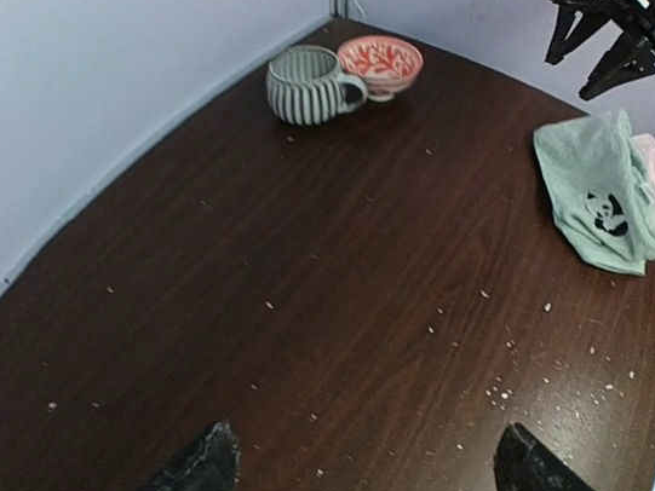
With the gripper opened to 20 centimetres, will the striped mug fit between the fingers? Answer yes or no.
Yes.
